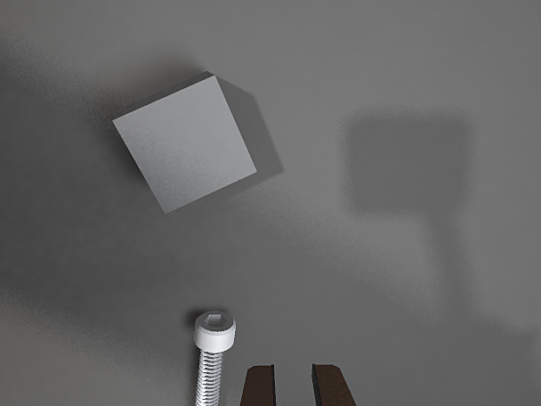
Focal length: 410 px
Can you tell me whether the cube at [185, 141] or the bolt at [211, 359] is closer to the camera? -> cube
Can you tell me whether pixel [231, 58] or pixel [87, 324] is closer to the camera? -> pixel [231, 58]
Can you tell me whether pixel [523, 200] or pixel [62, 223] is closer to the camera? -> pixel [62, 223]
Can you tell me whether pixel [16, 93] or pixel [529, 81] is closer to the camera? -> pixel [16, 93]
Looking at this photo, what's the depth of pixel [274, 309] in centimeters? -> 20.3
